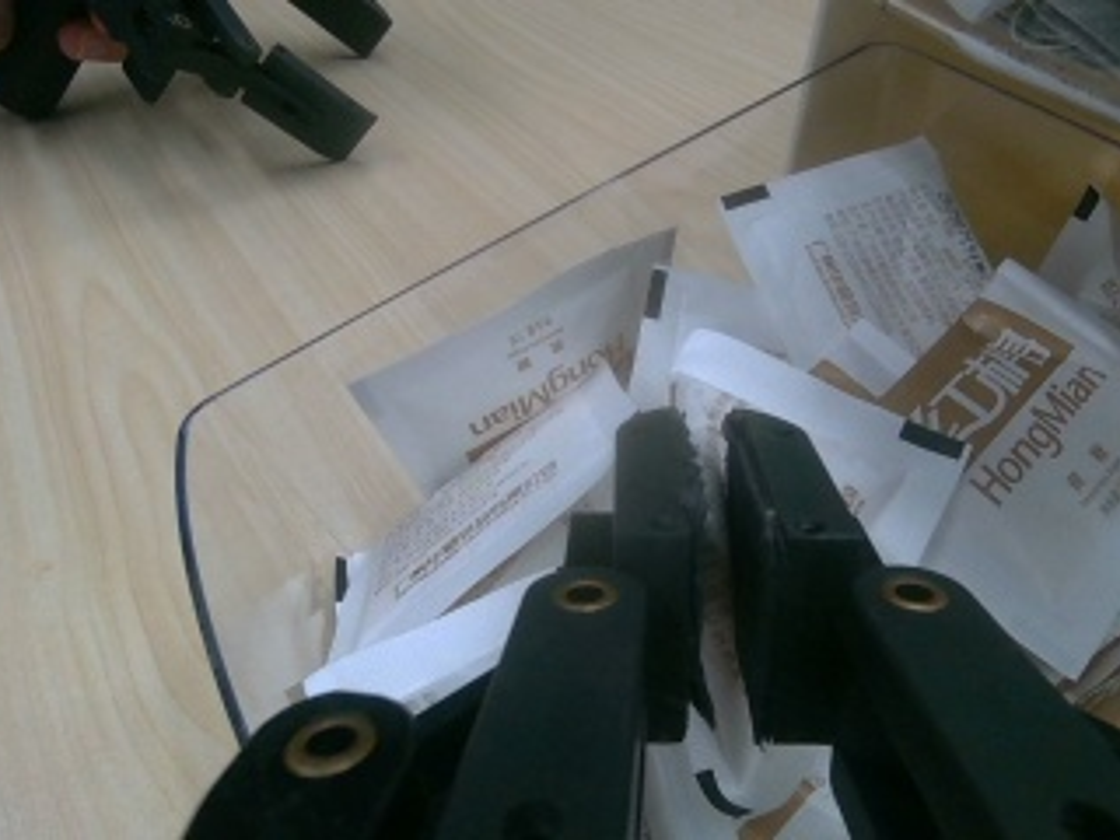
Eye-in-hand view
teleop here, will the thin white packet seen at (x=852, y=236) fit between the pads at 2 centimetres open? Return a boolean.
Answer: false
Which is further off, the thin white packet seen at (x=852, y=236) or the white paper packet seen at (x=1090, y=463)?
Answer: the thin white packet
